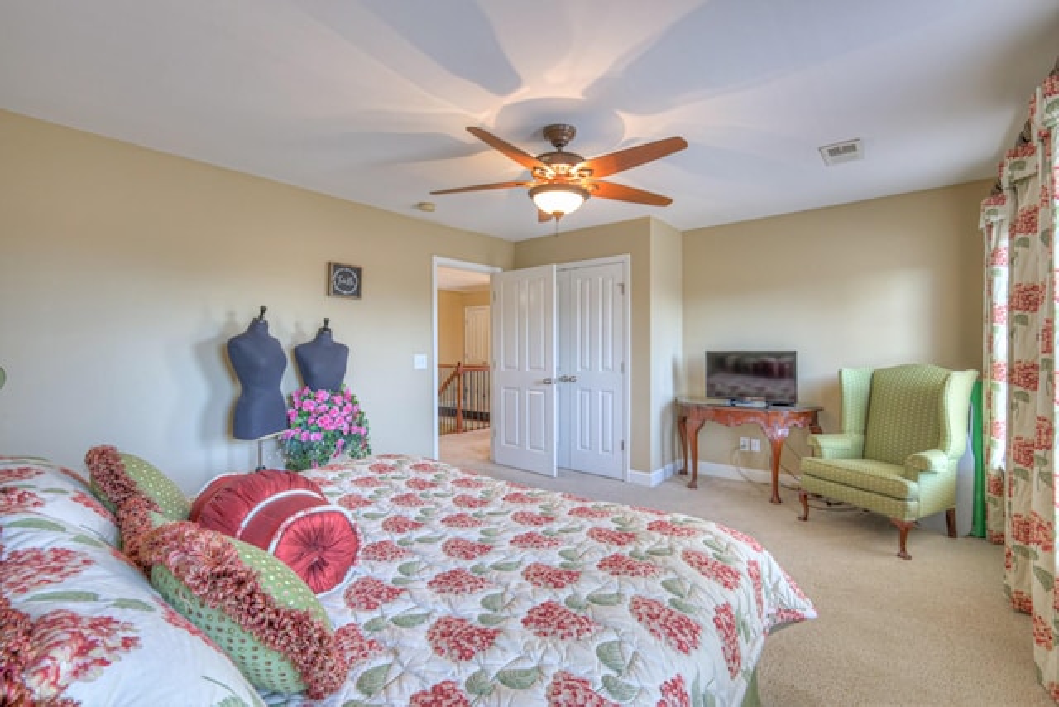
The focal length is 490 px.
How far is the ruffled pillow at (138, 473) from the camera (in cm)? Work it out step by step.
Edges: (111, 448), (190, 506)
True span ≈ 27.8 cm
Span in the image = √((190 − 111)² + (506 − 448)²) = 98 px
Distance = focal length × true span ÷ span in the image = 490 × 27.8 ÷ 98 = 139.0 cm
